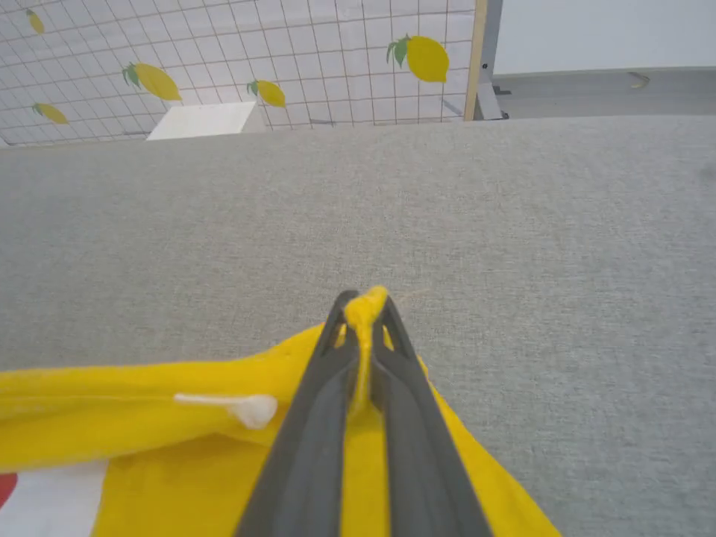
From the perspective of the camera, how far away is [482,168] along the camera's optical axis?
261 millimetres

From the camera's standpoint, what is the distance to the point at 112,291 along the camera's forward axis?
222 millimetres

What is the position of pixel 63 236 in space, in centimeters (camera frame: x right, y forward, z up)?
(-21.9, 26.4, 2.4)

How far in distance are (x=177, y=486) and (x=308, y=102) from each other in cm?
81.5

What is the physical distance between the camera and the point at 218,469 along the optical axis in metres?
0.14

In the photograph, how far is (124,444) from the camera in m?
0.14

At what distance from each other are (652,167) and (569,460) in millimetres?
207

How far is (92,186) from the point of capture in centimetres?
30.6

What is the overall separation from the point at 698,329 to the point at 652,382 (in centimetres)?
3.9

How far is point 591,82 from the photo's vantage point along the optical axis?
0.88m

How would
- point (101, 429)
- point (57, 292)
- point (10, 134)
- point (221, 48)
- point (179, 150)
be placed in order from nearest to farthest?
point (101, 429) < point (57, 292) < point (179, 150) < point (221, 48) < point (10, 134)

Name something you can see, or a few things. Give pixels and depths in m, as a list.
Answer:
- lemon-printed wall [245, 60]: 0.752 m

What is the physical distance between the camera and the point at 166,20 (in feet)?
2.31

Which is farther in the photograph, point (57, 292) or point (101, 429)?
point (57, 292)

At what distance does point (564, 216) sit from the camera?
0.721 ft

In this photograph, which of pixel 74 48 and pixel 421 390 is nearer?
pixel 421 390

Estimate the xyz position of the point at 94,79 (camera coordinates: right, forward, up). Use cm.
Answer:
(-61.1, 82.0, 43.9)

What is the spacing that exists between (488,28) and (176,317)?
2.954 feet
